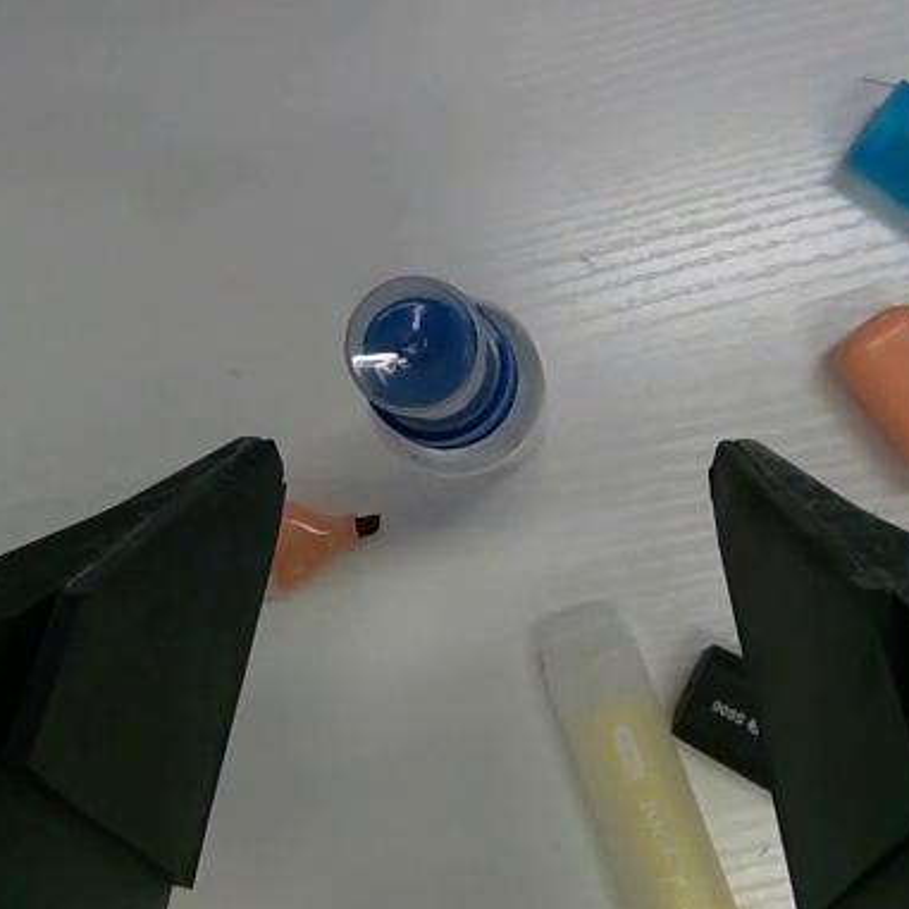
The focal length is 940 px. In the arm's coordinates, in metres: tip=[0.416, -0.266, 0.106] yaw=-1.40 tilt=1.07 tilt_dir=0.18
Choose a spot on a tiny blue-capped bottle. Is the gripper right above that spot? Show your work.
Tiny blue-capped bottle: at (444, 366)
Going straight down, the gripper lands at: (492, 456)
Error right in the image ≈ -0.004 m
Error up in the image ≈ 0.009 m
Image right, in the arm's axes = (cos(yaw), sin(yaw)) = (cos(-1.40), sin(-1.40)) = (0.170, -0.985)
Image up, in the arm's axes = (-sin(yaw), cos(yaw)) = (0.985, 0.170)
Move = error right · image right + error up · image up = -0.004 · (0.170, -0.985) + 0.009 · (0.985, 0.170) = (0.008, 0.005) m
Target = tip + move = (0.416, -0.266) + (0.008, 0.005) = (0.424, -0.261) m
Distance to move = √(0.008² + 0.005²) = 0.009 m
Lined up (within 0.02 m)? 0.009 < 0.02, so yes
